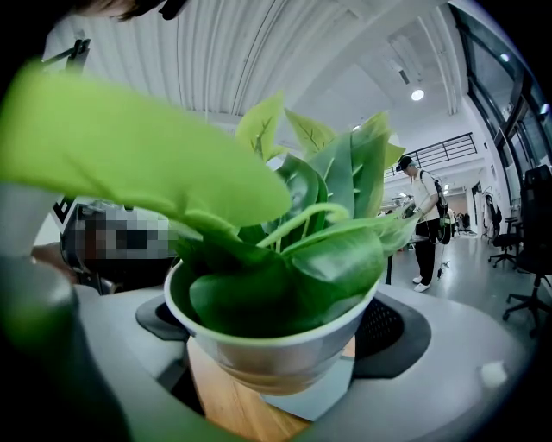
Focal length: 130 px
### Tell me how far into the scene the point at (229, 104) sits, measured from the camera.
1.40 m

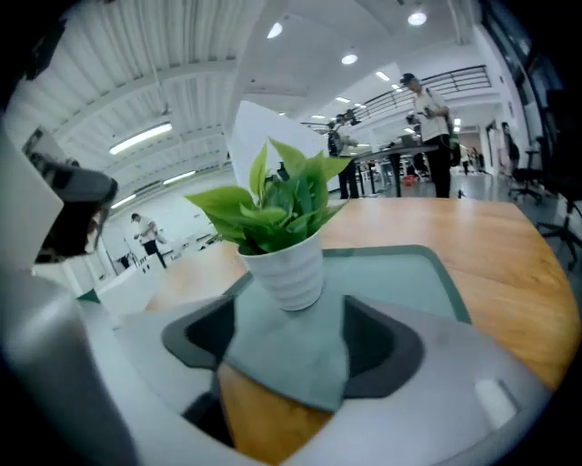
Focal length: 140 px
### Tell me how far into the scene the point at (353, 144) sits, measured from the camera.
2.11 m

